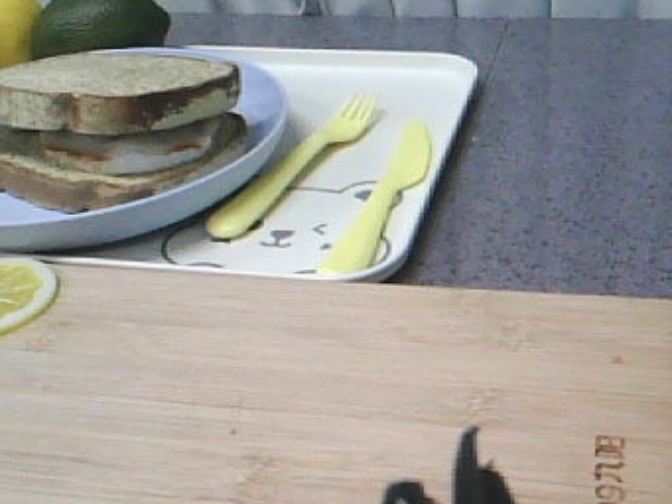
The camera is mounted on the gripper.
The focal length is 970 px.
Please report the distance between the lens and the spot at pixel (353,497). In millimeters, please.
Estimated at 320 millimeters.

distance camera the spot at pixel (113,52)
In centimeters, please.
Roughly 58.2 centimeters from the viewpoint.

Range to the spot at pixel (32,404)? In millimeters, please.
I'd estimate 380 millimeters.

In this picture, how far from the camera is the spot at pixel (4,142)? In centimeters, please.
It's about 53.4 centimeters away.

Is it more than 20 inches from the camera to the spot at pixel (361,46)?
yes

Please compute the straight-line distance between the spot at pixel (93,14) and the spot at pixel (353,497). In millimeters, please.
About 417 millimeters, straight-line.

